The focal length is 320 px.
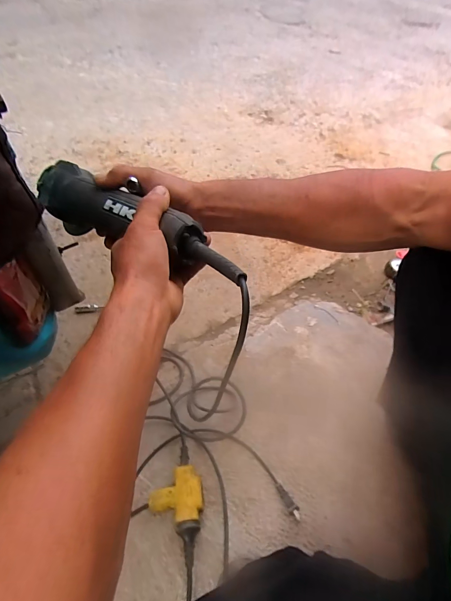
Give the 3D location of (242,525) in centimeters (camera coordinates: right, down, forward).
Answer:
(2.7, 36.9, 53.2)

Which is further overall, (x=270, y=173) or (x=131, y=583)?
(x=270, y=173)

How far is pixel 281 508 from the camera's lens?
547 millimetres

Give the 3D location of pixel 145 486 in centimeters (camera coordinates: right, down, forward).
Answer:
(-14.4, 33.4, 58.2)

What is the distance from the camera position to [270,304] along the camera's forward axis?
942 millimetres

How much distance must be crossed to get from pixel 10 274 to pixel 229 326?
0.608 metres

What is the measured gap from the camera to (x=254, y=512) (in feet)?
1.787

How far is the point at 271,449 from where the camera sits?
62.3 cm

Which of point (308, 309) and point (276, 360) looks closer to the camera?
point (276, 360)

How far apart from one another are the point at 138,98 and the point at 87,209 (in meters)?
1.659

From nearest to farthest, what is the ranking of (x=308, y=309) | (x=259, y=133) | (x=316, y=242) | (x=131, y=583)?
(x=316, y=242)
(x=131, y=583)
(x=308, y=309)
(x=259, y=133)

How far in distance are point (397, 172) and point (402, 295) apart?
34.6cm

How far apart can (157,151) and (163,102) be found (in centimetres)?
47.9

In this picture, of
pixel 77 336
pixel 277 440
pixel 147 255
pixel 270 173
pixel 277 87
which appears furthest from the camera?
pixel 277 87

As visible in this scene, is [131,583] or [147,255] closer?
[147,255]

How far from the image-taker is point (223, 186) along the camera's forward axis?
0.374 meters

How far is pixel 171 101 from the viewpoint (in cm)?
168.9

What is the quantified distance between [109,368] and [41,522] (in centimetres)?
8.9

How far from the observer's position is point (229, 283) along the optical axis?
964mm

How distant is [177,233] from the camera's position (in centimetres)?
31.0

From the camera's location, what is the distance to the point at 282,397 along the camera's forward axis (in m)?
0.683

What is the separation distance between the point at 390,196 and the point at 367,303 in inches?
28.32

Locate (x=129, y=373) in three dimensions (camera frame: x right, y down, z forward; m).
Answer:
(-0.066, 0.051, 0.223)
